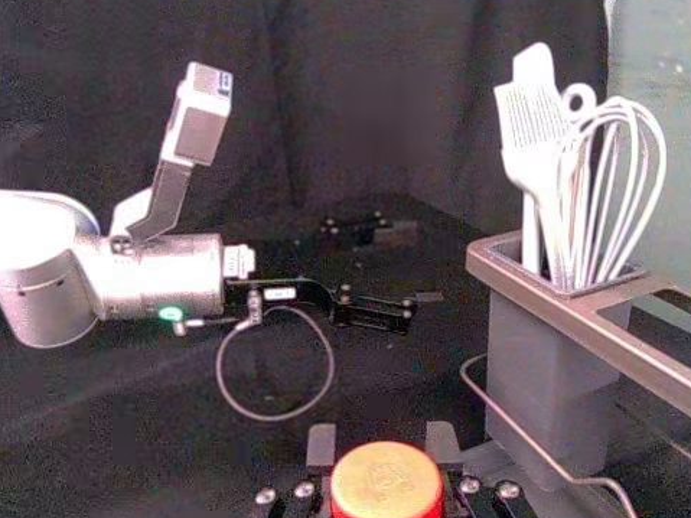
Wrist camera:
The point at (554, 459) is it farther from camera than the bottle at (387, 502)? yes
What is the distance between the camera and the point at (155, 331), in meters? That's 0.553 m.
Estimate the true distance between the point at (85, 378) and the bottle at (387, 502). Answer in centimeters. Approximately 42.7 cm.
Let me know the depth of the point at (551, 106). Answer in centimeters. It's roughly 26.9 cm from the lens.
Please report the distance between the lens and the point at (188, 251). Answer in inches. The point at (188, 251) sits about 14.8 in away.
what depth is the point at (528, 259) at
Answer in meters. 0.302 m.
